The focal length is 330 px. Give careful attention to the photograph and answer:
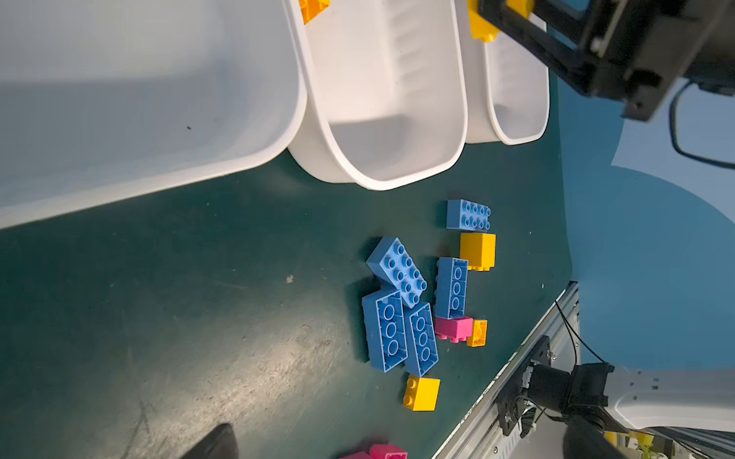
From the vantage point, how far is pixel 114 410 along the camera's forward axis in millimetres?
185

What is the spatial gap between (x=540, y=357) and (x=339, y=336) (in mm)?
452

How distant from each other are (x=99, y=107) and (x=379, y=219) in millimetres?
199

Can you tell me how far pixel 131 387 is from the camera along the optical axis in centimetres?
19.0

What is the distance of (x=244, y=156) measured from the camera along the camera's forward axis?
6.43 inches

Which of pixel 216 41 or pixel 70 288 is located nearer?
pixel 70 288

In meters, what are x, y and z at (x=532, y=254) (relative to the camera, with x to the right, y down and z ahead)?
(0.288, 0.042, 0.541)

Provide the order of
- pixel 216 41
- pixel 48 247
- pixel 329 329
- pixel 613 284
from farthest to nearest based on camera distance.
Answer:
pixel 613 284 > pixel 329 329 > pixel 216 41 > pixel 48 247

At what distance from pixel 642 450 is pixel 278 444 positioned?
1.084m

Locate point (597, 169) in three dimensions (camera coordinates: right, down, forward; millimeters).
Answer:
(458, -109, 611)

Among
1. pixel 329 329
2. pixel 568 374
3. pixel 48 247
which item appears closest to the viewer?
pixel 48 247

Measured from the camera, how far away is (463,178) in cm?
39.7

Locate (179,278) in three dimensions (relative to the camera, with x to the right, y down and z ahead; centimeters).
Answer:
(-11.0, 2.8, 20.5)

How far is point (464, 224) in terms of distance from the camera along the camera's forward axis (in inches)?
14.47

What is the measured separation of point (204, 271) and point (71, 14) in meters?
0.131

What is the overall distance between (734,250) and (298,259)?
2.379ft

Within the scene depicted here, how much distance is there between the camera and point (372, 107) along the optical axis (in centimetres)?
29.7

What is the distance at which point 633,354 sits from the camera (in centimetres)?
65.3

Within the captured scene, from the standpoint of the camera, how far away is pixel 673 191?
0.538m

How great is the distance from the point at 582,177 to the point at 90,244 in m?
0.743

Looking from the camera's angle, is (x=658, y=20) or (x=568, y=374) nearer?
(x=658, y=20)

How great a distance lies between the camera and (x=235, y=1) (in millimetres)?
197

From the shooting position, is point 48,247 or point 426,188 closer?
point 48,247
